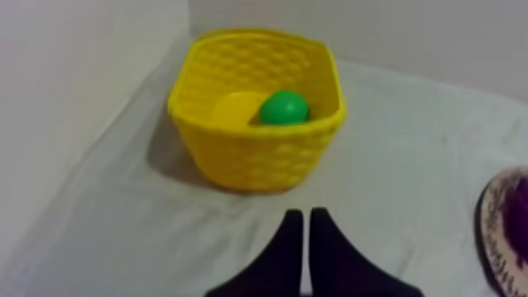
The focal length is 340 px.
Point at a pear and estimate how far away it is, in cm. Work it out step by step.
Position in the image: (283, 107)
Edge pixels: (260, 107), (308, 107)
Size in pixels = 308 - 260 = 48 px
Real size ≈ 6.3 cm
Depth = focal length * real size / size in pixels = 340 * 6.3 / 48 = 44.6 cm
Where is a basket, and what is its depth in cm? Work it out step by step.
Position in the image: (257, 155)
Edge pixels: (168, 110), (345, 110)
Size in pixels = 345 - 168 = 177 px
Real size ≈ 18.1 cm
Depth = focal length * real size / size in pixels = 340 * 18.1 / 177 = 34.8 cm
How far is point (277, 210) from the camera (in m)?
0.39
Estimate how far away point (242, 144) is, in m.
0.33
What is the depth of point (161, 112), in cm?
49.9
